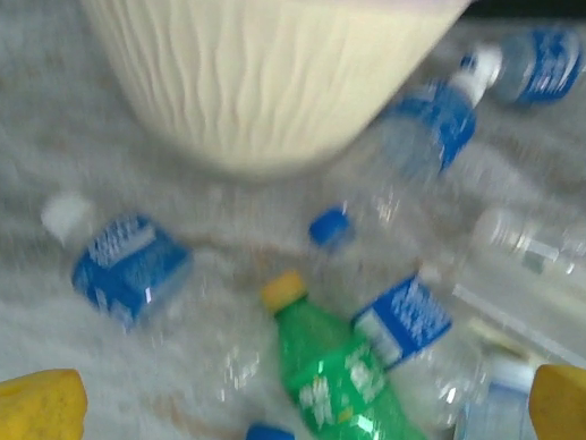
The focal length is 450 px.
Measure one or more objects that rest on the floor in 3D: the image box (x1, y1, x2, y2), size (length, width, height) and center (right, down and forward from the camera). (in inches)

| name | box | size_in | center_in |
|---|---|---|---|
| clear plastic water bottle | [41, 193, 193, 330] | [3.8, 2.3, 2.5] | [-4.5, 0.9, 11.2] |

